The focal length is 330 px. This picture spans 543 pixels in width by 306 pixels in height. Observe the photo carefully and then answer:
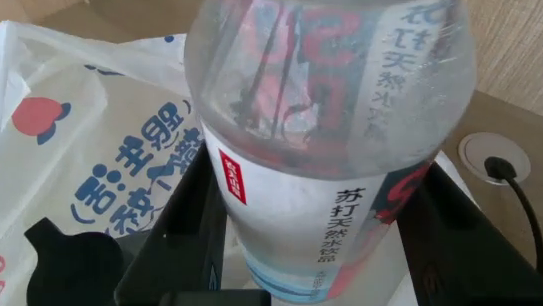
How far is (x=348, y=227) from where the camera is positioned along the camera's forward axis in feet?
0.27

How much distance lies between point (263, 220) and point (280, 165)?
0.03 meters

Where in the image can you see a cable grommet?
(492, 158)

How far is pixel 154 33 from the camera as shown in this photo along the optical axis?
1.644ft

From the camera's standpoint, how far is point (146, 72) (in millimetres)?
207

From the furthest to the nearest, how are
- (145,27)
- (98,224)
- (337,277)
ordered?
1. (145,27)
2. (98,224)
3. (337,277)

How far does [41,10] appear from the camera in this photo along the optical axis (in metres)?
0.48

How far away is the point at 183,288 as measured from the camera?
0.07 metres

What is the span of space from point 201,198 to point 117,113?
167mm

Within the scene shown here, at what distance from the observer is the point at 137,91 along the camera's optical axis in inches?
9.07

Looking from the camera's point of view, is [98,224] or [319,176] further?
[98,224]

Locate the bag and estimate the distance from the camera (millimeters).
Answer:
[69, 172], 206 millimeters

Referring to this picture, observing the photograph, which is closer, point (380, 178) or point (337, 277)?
point (380, 178)

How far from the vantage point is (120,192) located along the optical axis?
23.1 centimetres

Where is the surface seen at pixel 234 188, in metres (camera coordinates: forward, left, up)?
(0.081, 0.009, -0.009)

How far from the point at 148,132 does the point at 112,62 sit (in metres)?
0.06

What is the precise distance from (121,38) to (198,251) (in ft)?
1.68

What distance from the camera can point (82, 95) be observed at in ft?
0.69

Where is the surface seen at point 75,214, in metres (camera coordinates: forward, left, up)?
(0.211, 0.127, -0.040)

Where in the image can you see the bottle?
[328, 140]
